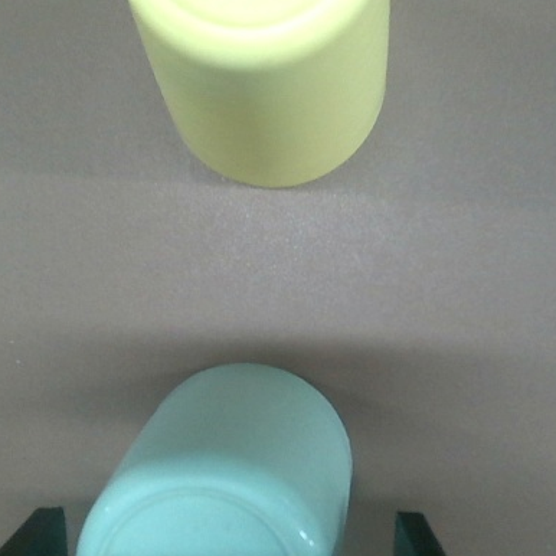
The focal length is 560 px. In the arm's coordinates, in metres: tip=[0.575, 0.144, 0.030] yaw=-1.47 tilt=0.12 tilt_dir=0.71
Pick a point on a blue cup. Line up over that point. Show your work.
Blue cup: pixel (209, 540)
Where the gripper would land: (236, 526)
Offset right in the picture ~ 0.001 m
Offset up in the picture ~ 0.015 m (measured parallel to the ground, though from here the point appears below the landing spot)
Picture right, in the arm's axes = (cos(yaw), sin(yaw)) = (cos(-1.47), sin(-1.47)) = (0.101, -0.995)
Picture up, in the arm's axes = (-sin(yaw), cos(yaw)) = (0.995, 0.101)
Move = offset right * picture right + offset up * picture up = 0.001 * (0.101, -0.995) + 0.015 * (0.995, 0.101) = (0.015, 0.001) m
Goal = tip + move = (0.575, 0.144) + (0.015, 0.001) = (0.590, 0.145) m
Distance to move = sqrt(0.015**2 + 0.001**2) = 0.015 m
Already lined up (within 0.02 m)? 0.015 < 0.02, so yes
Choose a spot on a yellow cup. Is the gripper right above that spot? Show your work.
Yellow cup: pixel (271, 62)
Where the gripper would land: (236, 526)
Offset right in the picture ~ 0.014 m
Offset up in the picture ~ 0.113 m
Picture right, in the arm's axes = (cos(yaw), sin(yaw)) = (cos(-1.47), sin(-1.47)) = (0.101, -0.995)
Picture up, in the arm's axes = (-sin(yaw), cos(yaw)) = (0.995, 0.101)
Move = offset right * picture right + offset up * picture up = 0.014 * (0.101, -0.995) + 0.113 * (0.995, 0.101) = (0.114, -0.003) m
Goal = tip + move = (0.575, 0.144) + (0.114, -0.003) = (0.689, 0.141) m
Distance to move = sqrt(0.114**2 + (-0.003)**2) = 0.114 m
Lined up (within 0.02 m)? 0.114 >= 0.02, so no
